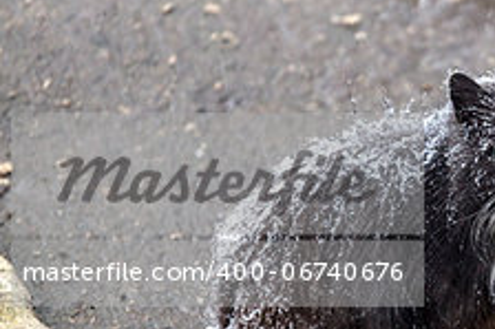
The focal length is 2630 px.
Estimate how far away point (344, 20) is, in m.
12.695
